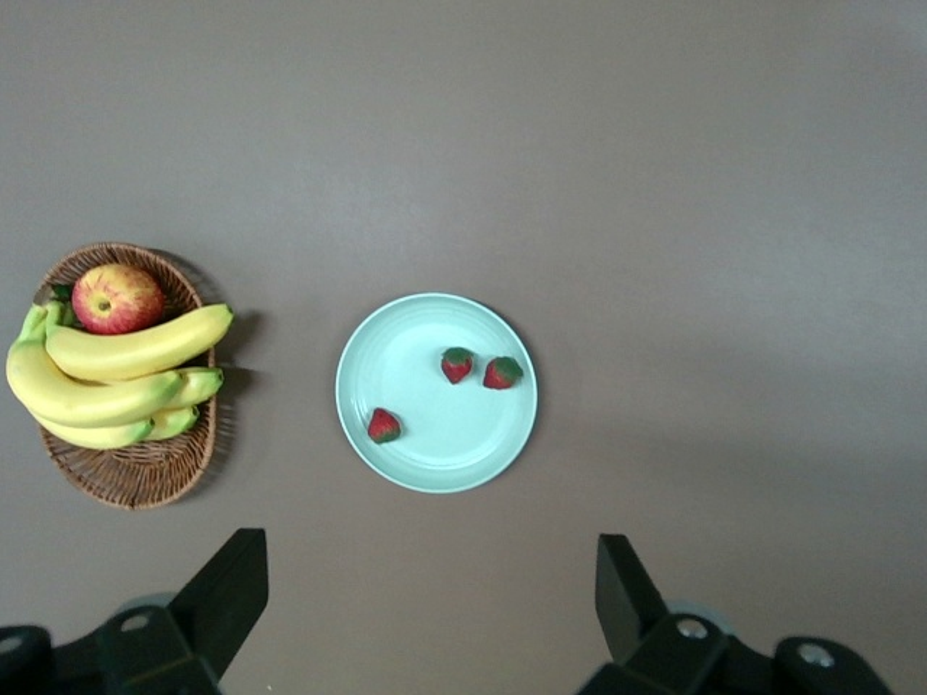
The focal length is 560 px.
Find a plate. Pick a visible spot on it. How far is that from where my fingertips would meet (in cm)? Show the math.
Where the fingertips would meet: at (432, 565), depth ≈ 16.4 cm
Plate: at (435, 435), depth ≈ 57.2 cm
Forward = object depth − fingertip depth = 57.2 − 16.4 = 40.8 cm
Right of the fingertips ≈ -2.3 cm
Down from the fingertips ≈ 2.1 cm
Straight-line distance = √(forward² + right² + down²) = √(40.8² + (-2.3)² + 2.1²) = 40.9 cm
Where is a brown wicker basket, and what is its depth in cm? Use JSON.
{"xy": [131, 472], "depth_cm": 61.0}
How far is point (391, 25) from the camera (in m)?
0.53
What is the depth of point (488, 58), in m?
0.52
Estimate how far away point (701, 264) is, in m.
0.53
